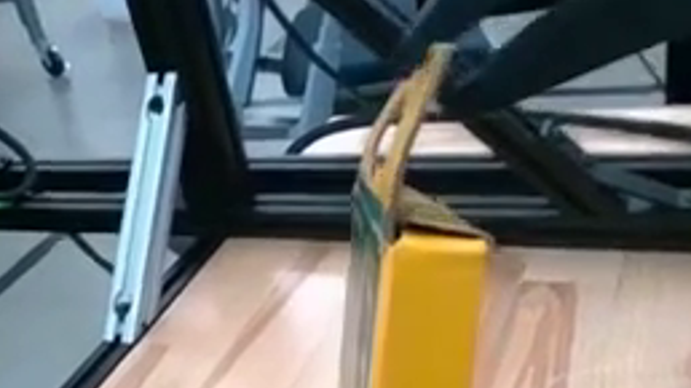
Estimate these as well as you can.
> I want to know how far the spot at pixel (263,210) is from the camera. [millimeters]
528 mm
> Please report the distance between the lens and the box @ (416,351). [millimeters]
84 mm
> does the camera sit more than 900 mm from the spot at pixel (121,335)
Yes or no?
no
> does the camera sit more than 200 mm from the spot at pixel (285,231)
Yes or no?
yes
> Work out which of the spot at pixel (662,319) and the spot at pixel (328,276) is closer to the camera.
the spot at pixel (662,319)
> The spot at pixel (649,349) — depth? [millimeters]
377 mm
> From the camera, how far is the spot at pixel (574,153)? [millimeters]
448 mm
